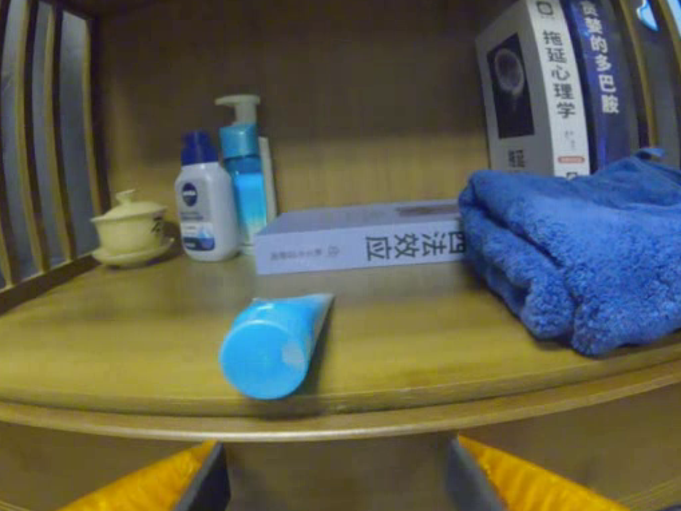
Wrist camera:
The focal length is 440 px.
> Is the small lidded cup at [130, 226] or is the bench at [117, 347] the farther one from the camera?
the small lidded cup
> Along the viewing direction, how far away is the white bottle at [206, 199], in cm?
39.6 cm
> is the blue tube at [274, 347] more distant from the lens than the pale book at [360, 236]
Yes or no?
no
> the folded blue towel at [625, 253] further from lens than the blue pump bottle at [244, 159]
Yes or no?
no
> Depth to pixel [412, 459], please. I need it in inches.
5.5 in
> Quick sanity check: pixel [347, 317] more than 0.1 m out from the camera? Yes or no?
yes
